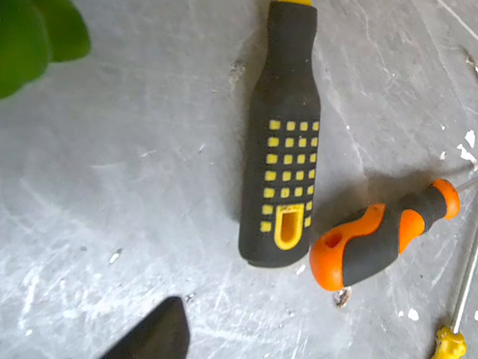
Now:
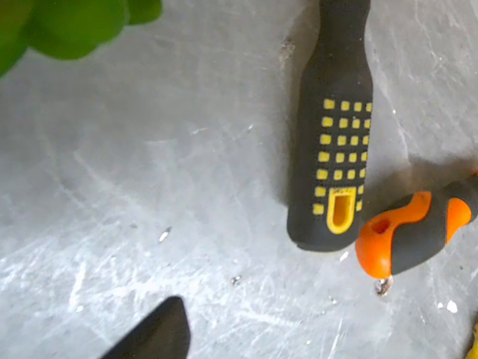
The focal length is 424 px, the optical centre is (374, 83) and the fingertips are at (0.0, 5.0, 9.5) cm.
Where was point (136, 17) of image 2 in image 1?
[62, 55]
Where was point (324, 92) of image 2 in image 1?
[270, 114]
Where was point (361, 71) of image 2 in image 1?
[307, 92]
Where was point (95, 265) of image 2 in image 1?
[44, 288]
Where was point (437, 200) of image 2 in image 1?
[390, 213]
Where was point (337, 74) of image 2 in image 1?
[282, 96]
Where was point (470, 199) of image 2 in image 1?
[424, 210]
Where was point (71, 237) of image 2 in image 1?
[18, 262]
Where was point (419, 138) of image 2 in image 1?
[374, 151]
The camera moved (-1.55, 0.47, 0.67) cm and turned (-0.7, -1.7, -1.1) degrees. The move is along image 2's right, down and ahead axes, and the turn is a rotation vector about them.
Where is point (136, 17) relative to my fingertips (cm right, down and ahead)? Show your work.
Same point in image 1: (62, 55)
Lens distortion: small
Without the rotation = (62, 55) rotated by (0.7, 1.7, 1.1) degrees = (81, 45)
Parallax in x = 81 - 136 = -55 px
Pixels from centre = 81 - 374 = -293 px
Depth = (focal length * move right - pixels from centre * move ahead) / parallax = (424 * (-1.55) - (-293) * 0.67) / (-55) = (-657.2 - (-196.31)) / (-55) = -460.89 / (-55) = 8.4 cm
Right of the camera = (x - centre x) * depth / focal length = (136 - 374) * 8.4 / 424 = -4.7 cm
Down from the camera = (y - centre y) * depth / focal length = (17 - 83) * 8.4 / 424 = -1.3 cm
From the fingertips = (right, down, depth) - fingertips = (-4.7, -1.3, 8.4) - (0.0, 5.0, 9.5) = (-4.7, -6.3, -1.1) cm
Between the fingers? no
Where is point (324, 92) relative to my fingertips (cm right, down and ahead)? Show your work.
Same point in image 1: (270, 114)
Lens distortion: small
Without the rotation = (270, 114) rotated by (0.7, 1.7, 1.1) degrees = (283, 107)
Parallax in x = 283 - 324 = -41 px
Pixels from centre = 283 - 374 = -91 px
Depth = (focal length * move right - pixels from centre * move ahead) / parallax = (424 * (-1.55) - (-91) * 0.67) / (-41) = (-657.2 - (-60.97)) / (-41) = -596.23 / (-41) = 14.5 cm
Right of the camera = (x - centre x) * depth / focal length = (324 - 374) * 14.5 / 424 = -1.7 cm
Down from the camera = (y - centre y) * depth / focal length = (92 - 83) * 14.5 / 424 = 0.3 cm
From the fingertips = (right, down, depth) - fingertips = (-1.7, 0.3, 14.5) - (0.0, 5.0, 9.5) = (-1.7, -4.7, 5.0) cm
Between the fingers? no
